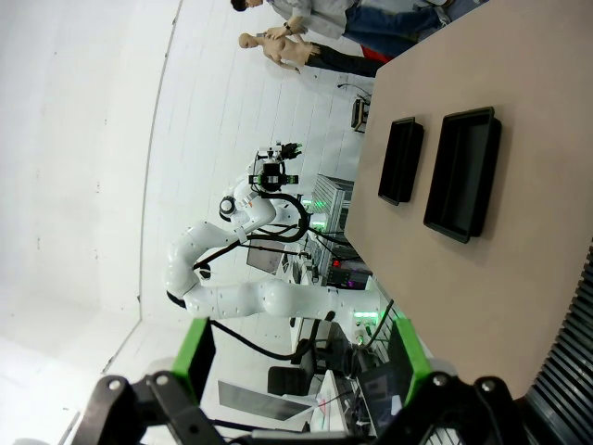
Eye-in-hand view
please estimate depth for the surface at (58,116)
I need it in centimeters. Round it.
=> 329 cm from the camera.
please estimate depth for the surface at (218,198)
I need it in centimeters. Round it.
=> Depth: 373 cm.
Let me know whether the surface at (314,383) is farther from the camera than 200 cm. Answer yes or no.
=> Yes
